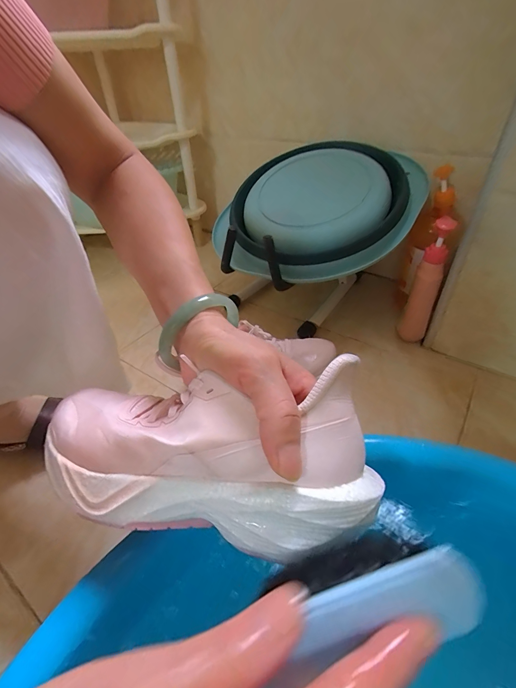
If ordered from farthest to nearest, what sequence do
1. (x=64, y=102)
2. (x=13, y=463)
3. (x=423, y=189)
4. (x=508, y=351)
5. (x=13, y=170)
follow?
1. (x=423, y=189)
2. (x=508, y=351)
3. (x=13, y=463)
4. (x=64, y=102)
5. (x=13, y=170)

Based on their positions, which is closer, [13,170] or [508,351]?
[13,170]

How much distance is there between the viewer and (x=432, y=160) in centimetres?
64.8

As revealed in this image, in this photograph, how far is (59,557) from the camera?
0.375 meters

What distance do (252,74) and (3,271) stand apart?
0.853 m

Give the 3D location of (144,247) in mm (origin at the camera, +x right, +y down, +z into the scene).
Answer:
(-94, -80, 269)

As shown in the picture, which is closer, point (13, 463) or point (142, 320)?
point (13, 463)

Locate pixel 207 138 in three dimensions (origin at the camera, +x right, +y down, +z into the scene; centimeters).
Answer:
(-14.6, -59.4, 94.1)

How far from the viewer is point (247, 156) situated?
893mm

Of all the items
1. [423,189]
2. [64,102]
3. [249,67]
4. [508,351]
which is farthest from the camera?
[249,67]

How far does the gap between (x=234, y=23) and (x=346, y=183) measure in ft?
1.705

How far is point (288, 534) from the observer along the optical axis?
0.166 m

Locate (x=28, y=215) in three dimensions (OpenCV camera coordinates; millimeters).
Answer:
(-151, -85, 214)

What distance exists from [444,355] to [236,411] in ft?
1.851

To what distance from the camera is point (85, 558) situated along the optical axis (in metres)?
0.375

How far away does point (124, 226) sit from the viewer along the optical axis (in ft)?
0.926

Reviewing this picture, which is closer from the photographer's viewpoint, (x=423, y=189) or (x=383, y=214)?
(x=383, y=214)

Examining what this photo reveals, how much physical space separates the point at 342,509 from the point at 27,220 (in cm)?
26.1

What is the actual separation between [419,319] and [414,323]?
0.011m

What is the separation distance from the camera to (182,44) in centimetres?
79.4

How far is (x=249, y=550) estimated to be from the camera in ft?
0.573

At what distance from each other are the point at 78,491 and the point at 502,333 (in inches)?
25.19

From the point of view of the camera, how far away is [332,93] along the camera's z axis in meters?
0.674
